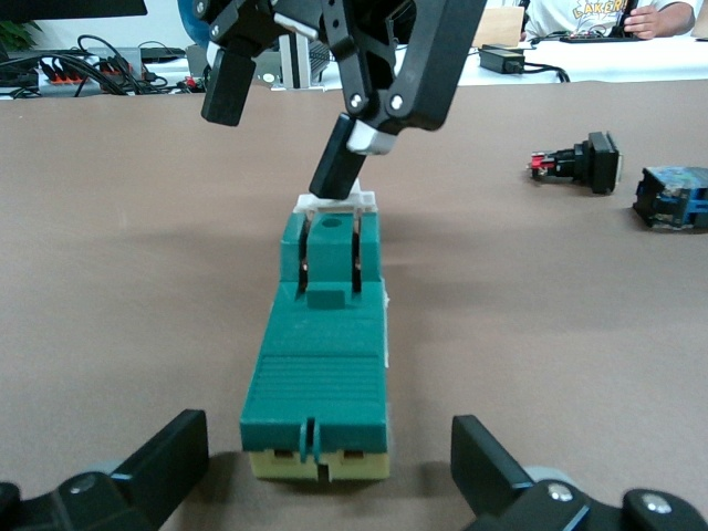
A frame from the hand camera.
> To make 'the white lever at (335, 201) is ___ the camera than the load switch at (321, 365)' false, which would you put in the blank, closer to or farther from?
closer to
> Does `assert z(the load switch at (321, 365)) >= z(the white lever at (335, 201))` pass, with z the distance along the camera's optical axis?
no
